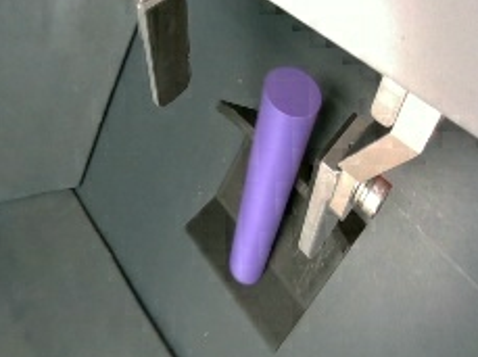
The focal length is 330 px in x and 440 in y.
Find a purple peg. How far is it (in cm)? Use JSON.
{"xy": [291, 101], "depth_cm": 17.6}
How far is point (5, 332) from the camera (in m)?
0.386
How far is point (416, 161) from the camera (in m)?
0.243
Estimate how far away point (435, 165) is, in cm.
23.7
